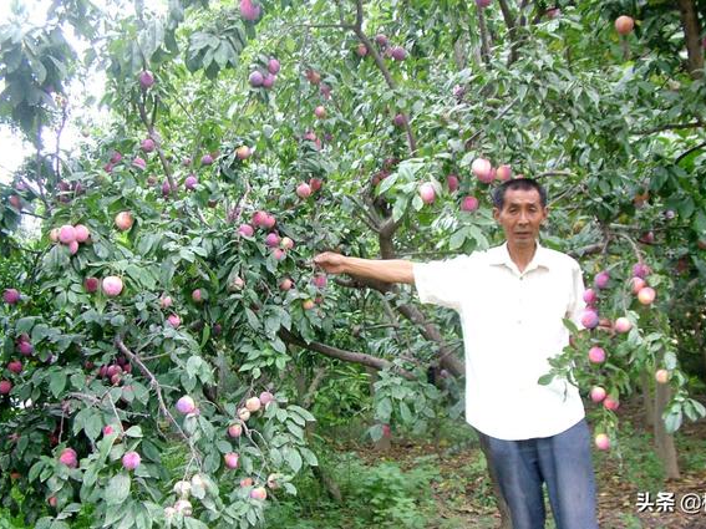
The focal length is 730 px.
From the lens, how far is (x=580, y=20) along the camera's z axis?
90.0 inches

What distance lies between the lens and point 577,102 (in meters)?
1.93

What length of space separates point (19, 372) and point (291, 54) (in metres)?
1.66

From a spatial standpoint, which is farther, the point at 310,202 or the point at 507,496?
the point at 310,202

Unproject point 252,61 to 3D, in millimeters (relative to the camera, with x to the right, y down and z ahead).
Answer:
(-352, -708, 2539)

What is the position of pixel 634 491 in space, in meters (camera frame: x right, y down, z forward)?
(1.97, 1.59, 5.08)

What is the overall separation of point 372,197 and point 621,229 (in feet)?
4.44

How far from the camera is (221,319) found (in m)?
2.56

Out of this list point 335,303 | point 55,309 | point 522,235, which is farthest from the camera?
point 335,303

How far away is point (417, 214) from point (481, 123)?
0.33m

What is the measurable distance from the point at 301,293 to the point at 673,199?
1.26 meters

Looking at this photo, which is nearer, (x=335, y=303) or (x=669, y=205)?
(x=669, y=205)

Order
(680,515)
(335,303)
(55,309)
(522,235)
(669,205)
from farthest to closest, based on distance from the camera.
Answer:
(680,515)
(335,303)
(55,309)
(669,205)
(522,235)

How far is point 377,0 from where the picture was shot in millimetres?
3685

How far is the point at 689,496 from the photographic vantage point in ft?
15.2

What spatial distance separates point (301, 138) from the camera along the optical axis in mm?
3057

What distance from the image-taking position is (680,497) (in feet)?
15.6

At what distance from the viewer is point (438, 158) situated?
1841 mm

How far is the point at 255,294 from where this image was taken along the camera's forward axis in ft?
8.10

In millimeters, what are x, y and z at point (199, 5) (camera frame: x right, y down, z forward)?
(-477, -807, 2270)

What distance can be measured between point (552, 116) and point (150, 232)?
126 cm

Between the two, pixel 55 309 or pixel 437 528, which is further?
pixel 437 528

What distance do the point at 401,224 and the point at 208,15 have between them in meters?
1.19
